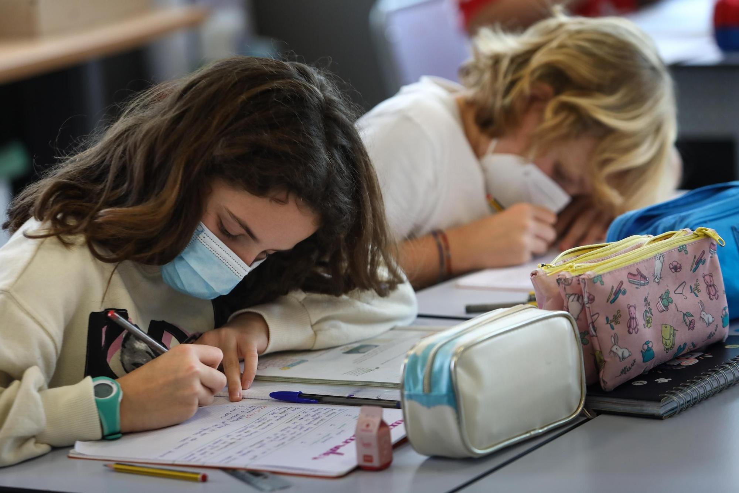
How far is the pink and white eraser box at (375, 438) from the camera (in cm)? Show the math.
Edge pixels: (371, 406), (375, 470)
Real size ~ 5.9 cm
Size in the image = sqrt((375 - 371)**2 + (470 - 406)**2) = 64 px
Focal length ~ 2380 px
Distance = focal length * real size / size in the image = 2380 * 5.9 / 64 = 219.4 cm
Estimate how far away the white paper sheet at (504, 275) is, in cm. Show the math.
Edge pixels: (456, 283), (558, 254)
Real size ~ 12.8 cm
Size in the image = sqrt((558 - 456)**2 + (283 - 254)**2) = 106 px
Distance = focal length * real size / size in the image = 2380 * 12.8 / 106 = 287.4 cm
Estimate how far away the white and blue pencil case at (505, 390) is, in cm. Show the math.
Edge pixels: (401, 381), (585, 381)
Real size ~ 17.0 cm
Size in the image = 585 - 401 = 184 px
Distance = focal length * real size / size in the image = 2380 * 17.0 / 184 = 219.9 cm
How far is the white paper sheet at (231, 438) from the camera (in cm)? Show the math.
Edge pixels: (76, 444), (356, 465)
Real size ~ 26.9 cm
Size in the image = sqrt((356 - 76)**2 + (465 - 444)**2) = 281 px
Distance = focal length * real size / size in the image = 2380 * 26.9 / 281 = 227.8 cm
